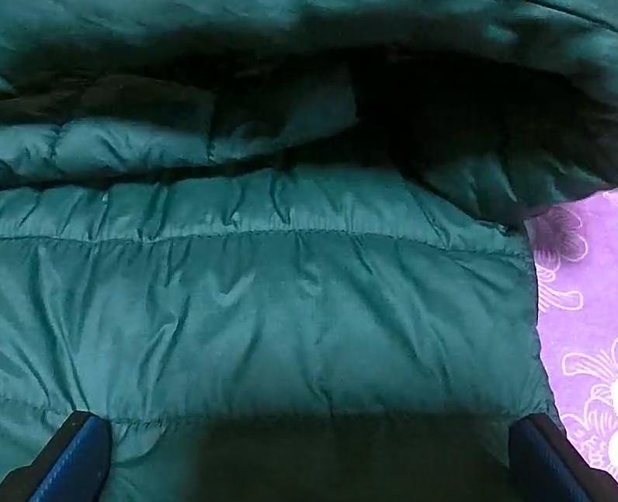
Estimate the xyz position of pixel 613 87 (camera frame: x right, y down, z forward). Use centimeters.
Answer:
(6.1, -3.4, 7.8)

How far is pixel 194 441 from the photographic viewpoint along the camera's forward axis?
0.094 meters

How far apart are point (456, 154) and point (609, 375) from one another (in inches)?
3.42

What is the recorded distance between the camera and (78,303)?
4.49 inches

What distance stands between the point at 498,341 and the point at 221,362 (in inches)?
2.67

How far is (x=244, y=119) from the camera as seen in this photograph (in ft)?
0.405

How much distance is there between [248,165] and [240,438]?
0.086 meters

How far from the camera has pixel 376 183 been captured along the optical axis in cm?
14.6

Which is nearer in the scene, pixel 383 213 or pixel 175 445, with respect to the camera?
pixel 175 445

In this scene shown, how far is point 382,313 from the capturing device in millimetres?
116

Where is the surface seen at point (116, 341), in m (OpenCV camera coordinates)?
(-0.047, 0.021, 0.108)

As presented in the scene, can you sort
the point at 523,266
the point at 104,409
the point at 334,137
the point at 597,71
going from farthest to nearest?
the point at 334,137
the point at 523,266
the point at 104,409
the point at 597,71

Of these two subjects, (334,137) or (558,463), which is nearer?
(558,463)

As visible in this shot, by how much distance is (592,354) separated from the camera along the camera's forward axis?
13.5cm

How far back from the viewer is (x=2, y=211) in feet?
0.443

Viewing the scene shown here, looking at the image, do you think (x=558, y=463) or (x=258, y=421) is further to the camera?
(x=258, y=421)

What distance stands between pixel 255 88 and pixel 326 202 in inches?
1.54

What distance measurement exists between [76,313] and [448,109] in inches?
4.58

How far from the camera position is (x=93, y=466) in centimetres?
8.6

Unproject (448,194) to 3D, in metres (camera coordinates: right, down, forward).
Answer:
(0.042, -0.017, 0.141)

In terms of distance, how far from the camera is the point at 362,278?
0.123 metres

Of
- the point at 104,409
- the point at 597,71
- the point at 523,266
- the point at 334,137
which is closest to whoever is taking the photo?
the point at 597,71

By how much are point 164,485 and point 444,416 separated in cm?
6.3
